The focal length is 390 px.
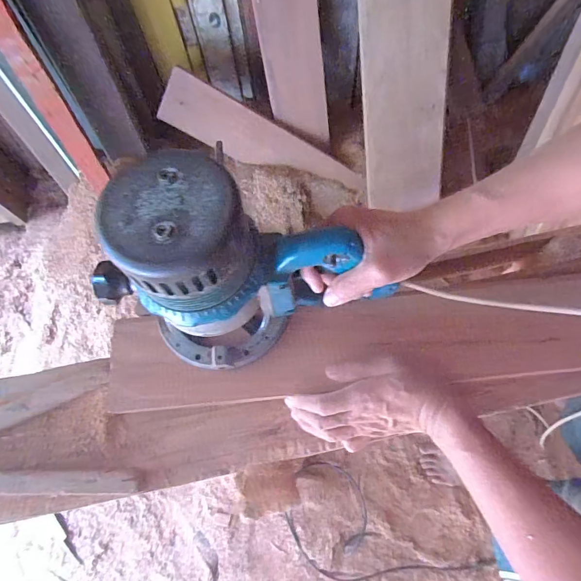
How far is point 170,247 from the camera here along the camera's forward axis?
256 mm

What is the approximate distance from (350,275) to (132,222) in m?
0.189

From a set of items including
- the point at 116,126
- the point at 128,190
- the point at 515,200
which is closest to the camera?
the point at 128,190

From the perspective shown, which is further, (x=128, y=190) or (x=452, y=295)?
(x=452, y=295)

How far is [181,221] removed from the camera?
0.264 m

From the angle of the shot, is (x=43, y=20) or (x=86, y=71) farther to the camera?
(x=86, y=71)

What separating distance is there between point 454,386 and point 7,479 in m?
0.491

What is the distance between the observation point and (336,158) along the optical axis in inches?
43.59

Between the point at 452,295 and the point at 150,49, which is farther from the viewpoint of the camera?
the point at 150,49

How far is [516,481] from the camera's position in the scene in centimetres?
31.4

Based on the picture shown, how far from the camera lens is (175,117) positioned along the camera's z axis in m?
0.992

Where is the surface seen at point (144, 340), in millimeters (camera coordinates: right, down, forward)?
(-167, 58, 446)

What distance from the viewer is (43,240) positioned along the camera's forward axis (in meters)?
1.169

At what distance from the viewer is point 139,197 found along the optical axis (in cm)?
27.1

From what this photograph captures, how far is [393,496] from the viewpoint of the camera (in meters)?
1.055

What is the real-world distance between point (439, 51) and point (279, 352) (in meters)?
0.856

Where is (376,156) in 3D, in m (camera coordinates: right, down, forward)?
(0.236, -0.367, 1.068)

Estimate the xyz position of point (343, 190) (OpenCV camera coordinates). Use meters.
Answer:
(0.159, -0.298, 1.164)

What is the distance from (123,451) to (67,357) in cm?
83.4

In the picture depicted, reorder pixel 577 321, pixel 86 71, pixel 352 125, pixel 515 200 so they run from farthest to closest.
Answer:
pixel 352 125 > pixel 86 71 > pixel 577 321 > pixel 515 200

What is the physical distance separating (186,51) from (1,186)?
0.675 meters

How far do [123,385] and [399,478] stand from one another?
905 mm

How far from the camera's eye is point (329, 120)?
3.804 feet
